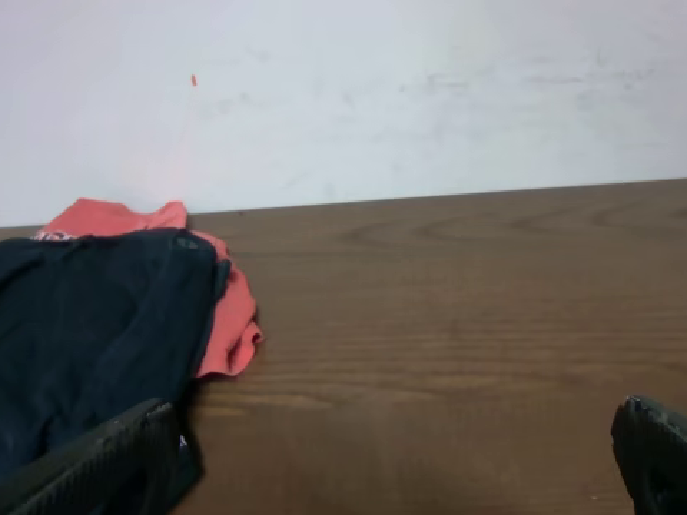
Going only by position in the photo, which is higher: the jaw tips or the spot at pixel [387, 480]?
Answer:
the jaw tips
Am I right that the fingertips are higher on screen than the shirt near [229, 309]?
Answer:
no
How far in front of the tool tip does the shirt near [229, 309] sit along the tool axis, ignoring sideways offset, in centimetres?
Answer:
25.8 cm
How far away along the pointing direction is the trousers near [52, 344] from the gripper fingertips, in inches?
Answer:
6.6 in
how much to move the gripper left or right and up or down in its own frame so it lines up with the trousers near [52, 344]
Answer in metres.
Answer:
0.220 m to the left and 0.106 m down
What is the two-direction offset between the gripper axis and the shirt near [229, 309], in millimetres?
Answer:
140 mm to the left and 136 mm down
